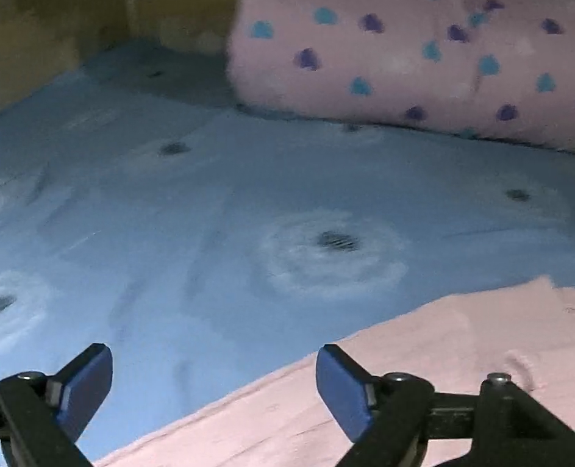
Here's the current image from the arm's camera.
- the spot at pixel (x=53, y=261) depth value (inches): 19.5
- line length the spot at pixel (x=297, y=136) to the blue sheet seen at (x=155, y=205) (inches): 13.8
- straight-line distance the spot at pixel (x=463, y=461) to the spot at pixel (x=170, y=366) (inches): 13.6
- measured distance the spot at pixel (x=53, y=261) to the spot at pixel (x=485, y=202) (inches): 24.5
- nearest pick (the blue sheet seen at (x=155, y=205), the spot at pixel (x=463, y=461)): spot at pixel (x=463, y=461)
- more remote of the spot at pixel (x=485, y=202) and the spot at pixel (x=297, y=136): spot at pixel (x=297, y=136)
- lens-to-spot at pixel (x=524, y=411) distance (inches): 3.4
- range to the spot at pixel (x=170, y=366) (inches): 14.8
